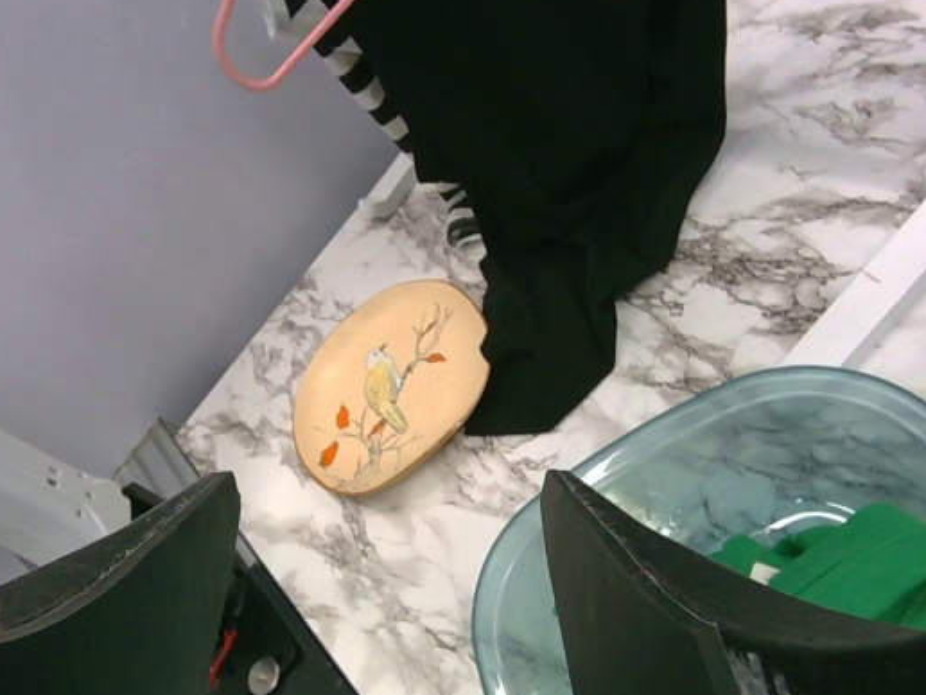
Q1. If the goal is to get the fabric at (883, 566) farther from the photo's vertical midline, should I tap its left or right side?
[A] left
[B] right
A1. A

Q2. Suppose someone pokes the fabric at (883, 566) so it slides left in the picture; does it go away from the centre or toward the centre of the frame?
[A] away from the centre
[B] toward the centre
A2. B

